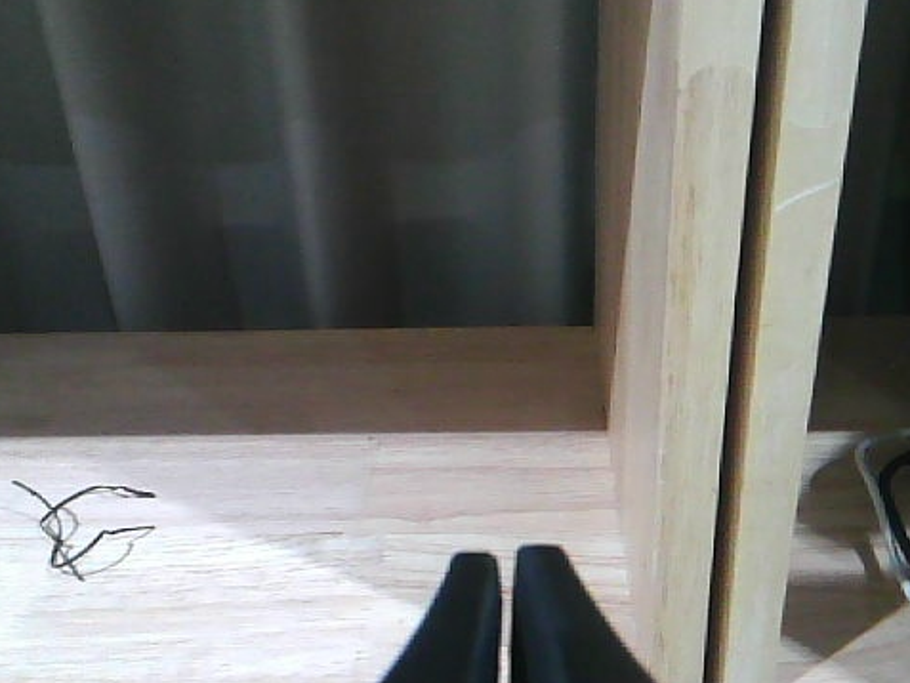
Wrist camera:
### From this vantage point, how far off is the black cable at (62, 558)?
~38.1 centimetres

